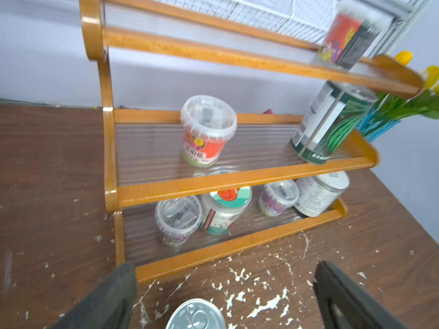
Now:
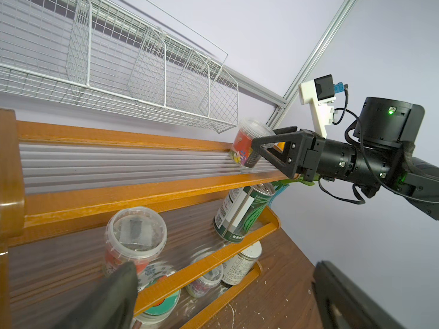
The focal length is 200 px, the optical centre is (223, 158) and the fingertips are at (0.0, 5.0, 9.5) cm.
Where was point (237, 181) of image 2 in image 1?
[323, 71]
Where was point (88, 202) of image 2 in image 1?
[154, 39]
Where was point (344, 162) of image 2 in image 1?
out of view
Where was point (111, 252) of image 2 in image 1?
[186, 127]
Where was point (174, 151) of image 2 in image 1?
[248, 36]
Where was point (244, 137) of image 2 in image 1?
[344, 20]
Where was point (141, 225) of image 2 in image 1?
[213, 113]
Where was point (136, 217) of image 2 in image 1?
[208, 107]
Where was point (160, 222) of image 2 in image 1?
[231, 113]
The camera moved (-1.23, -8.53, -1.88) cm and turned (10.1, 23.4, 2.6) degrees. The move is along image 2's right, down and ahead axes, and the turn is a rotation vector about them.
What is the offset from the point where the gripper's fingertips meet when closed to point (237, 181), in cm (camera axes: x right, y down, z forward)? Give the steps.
In image 1: (323, 71)
Lens distortion: small, but non-square pixels can throw off triangulation
Depth by eye ≈ 29.2 cm
Right of the camera ≈ 2.1 cm
Down from the camera ≈ 3.2 cm
Offset = (right, down, depth) - fingertips = (2.1, 3.2, 29.2) - (0.0, 5.0, 9.5) = (2.1, -1.8, 19.7) cm
Would the fingertips close on that exact spot? no
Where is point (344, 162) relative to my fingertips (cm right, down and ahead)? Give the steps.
In image 1: out of view, so can't triangulate
Depth by eye ≈ 29.0 cm
Right of the camera = (x - centre x) * depth / focal length = (344 - 223) * 29.0 / 200 = 17.5 cm
Down from the camera = (y - centre y) * depth / focal length = (162 - 158) * 29.0 / 200 = 0.6 cm
Offset = (right, down, depth) - fingertips = (17.5, 0.6, 29.0) - (0.0, 5.0, 9.5) = (17.5, -4.4, 19.5) cm
Would the fingertips close on that exact spot? no
